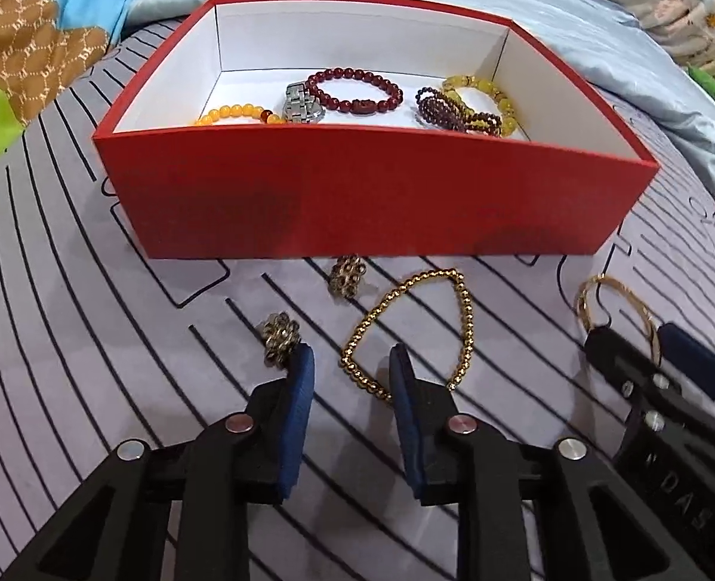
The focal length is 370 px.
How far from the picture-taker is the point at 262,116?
0.195 metres

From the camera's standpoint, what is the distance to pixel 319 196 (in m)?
0.121

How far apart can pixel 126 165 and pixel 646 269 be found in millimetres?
266

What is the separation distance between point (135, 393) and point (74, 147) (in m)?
0.176

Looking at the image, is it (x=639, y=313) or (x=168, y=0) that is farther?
(x=168, y=0)

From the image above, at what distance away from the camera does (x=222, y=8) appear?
0.187 metres

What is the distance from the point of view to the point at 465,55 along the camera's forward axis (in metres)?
0.237

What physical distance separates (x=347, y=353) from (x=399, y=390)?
36mm

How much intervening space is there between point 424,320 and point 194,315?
0.298 feet

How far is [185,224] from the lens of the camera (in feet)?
0.416

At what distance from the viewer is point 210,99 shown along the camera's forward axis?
0.691ft

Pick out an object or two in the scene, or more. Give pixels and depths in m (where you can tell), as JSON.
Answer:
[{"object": "gold bead bracelet", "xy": [465, 313]}, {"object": "red box", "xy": [367, 194], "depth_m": 0.122}]

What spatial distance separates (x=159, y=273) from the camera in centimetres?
14.0

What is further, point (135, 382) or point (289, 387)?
point (135, 382)

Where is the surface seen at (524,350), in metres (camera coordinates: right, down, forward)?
(0.070, 0.026, 0.142)

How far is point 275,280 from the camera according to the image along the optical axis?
0.146m

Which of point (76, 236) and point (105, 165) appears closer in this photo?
point (105, 165)

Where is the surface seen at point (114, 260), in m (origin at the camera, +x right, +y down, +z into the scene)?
(-0.109, -0.011, 0.139)
